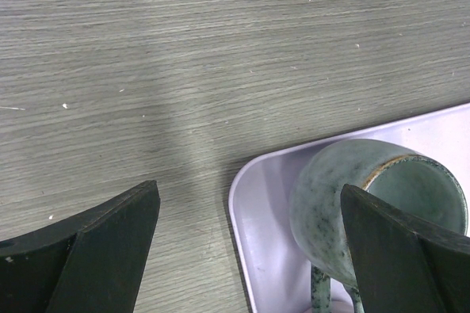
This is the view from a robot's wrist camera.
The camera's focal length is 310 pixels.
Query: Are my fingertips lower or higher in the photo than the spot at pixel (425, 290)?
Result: Higher
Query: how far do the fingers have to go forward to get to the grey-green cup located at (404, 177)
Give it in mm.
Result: 38 millimeters
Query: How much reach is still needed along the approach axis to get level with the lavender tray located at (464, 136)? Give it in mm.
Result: 113 millimeters
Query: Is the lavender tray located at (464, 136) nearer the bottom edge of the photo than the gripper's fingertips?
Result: No
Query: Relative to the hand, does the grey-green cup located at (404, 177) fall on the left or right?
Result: Right
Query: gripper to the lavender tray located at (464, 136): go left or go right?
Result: Right
